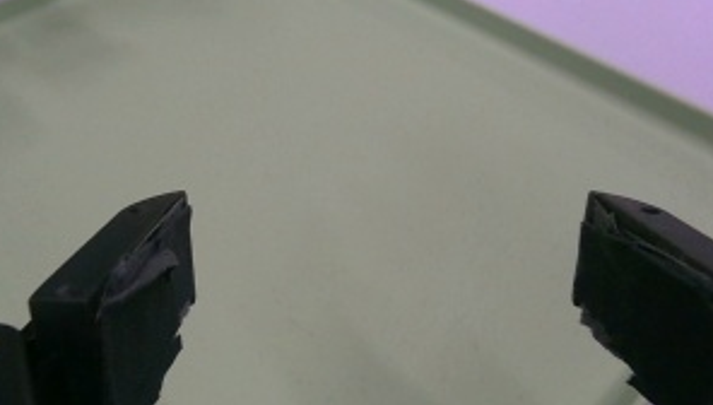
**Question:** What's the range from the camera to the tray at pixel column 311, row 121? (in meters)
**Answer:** 0.248 meters

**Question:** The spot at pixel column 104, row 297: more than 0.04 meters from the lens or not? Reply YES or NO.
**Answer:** YES

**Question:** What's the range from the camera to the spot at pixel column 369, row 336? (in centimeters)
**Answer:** 18.3 centimeters

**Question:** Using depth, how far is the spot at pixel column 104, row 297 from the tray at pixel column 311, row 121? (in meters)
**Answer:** 0.189 meters

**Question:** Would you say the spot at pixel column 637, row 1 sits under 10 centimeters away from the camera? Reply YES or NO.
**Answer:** NO

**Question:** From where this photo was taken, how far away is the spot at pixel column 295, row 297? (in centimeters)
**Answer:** 19.4 centimeters

